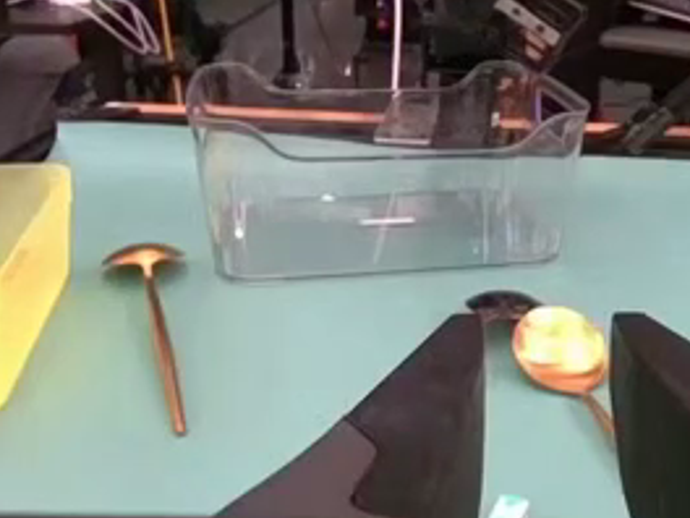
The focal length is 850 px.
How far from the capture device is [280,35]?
379.2 cm

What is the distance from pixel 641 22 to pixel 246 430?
35.40 inches

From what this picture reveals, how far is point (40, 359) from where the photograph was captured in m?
0.466

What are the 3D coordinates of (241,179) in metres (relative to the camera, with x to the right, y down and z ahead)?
(-0.059, -0.048, 0.512)

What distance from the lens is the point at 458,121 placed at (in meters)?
0.678

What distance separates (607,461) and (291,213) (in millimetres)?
244

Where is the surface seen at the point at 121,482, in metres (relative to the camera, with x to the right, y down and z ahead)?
(-0.090, 0.092, 0.373)

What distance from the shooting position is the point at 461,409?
7.8 centimetres

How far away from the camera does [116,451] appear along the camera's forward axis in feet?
1.292

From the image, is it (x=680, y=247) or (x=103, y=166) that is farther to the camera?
(x=103, y=166)

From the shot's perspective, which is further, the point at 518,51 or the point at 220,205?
the point at 518,51

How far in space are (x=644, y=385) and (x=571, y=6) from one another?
52.1 centimetres

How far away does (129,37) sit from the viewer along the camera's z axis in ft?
7.362

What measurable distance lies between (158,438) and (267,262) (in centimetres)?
16.5

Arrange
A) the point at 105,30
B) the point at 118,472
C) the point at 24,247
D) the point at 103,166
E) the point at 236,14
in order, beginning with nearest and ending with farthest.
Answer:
the point at 118,472 → the point at 24,247 → the point at 103,166 → the point at 105,30 → the point at 236,14

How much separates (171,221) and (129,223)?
0.029m

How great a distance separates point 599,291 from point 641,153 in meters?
0.294

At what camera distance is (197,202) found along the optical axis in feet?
2.196

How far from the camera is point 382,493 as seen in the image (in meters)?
0.063

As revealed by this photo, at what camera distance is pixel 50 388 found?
43.9 centimetres

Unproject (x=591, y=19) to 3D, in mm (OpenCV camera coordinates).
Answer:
(325, -316, 1067)

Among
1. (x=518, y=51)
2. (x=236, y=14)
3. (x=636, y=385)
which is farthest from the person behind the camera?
(x=236, y=14)

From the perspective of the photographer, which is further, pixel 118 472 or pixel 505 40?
pixel 505 40
